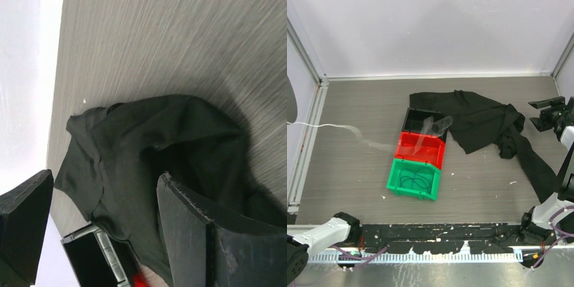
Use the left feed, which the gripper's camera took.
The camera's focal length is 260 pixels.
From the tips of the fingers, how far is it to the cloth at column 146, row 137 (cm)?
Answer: 5.8
